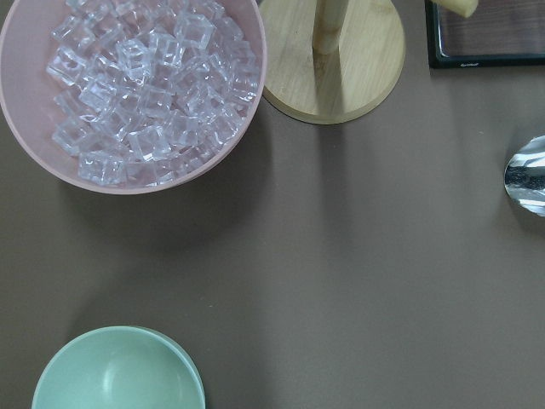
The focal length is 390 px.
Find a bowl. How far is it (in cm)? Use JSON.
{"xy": [114, 366], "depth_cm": 36.0}
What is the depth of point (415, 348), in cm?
35.4
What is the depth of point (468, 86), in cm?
37.5
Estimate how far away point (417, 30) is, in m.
0.381
